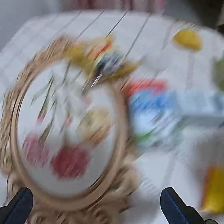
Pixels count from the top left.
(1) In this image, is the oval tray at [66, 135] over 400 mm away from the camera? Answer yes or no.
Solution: no
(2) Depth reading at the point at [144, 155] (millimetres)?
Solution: Along the camera's viewing axis, the point at [144, 155] is 184 mm out.
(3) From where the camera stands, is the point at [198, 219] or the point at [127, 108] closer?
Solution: Depth-wise, of the point at [198, 219] and the point at [127, 108], the nearer is the point at [198, 219].
